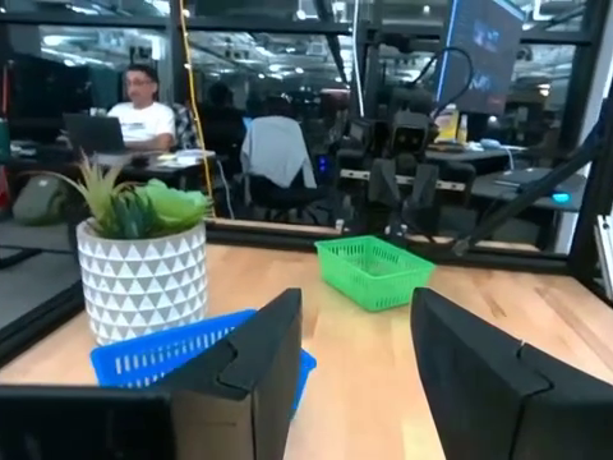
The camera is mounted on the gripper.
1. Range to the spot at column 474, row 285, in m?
roughly 0.654 m
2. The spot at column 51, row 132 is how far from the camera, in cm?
roughly 342.0 cm
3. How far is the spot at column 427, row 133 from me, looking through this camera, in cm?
roughly 56.4 cm
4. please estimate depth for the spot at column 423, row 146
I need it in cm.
roughly 57.3 cm
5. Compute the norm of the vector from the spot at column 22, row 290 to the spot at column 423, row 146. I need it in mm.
roughly 2666 mm
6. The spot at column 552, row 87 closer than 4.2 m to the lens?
yes
